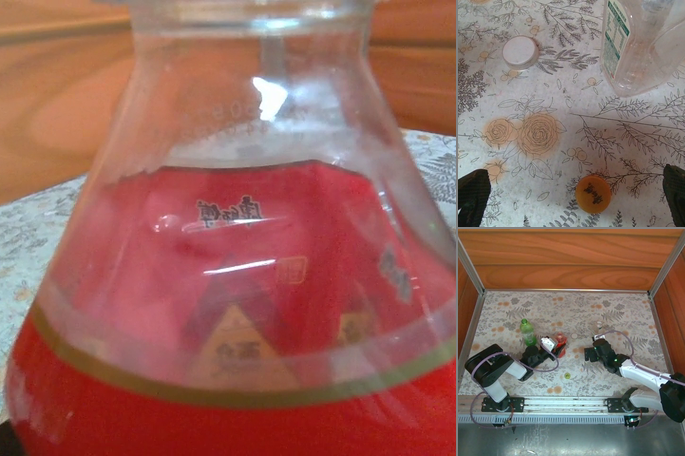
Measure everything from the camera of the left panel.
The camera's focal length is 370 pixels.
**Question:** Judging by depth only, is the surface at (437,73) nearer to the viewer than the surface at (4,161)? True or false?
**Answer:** False

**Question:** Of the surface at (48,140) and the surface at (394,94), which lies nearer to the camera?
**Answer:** The surface at (48,140)

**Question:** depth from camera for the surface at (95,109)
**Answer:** 56.1cm

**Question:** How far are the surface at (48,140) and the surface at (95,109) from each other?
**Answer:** 8.6cm

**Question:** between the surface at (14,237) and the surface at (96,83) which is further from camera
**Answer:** The surface at (96,83)

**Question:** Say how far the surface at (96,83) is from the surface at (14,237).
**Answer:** 27.6cm

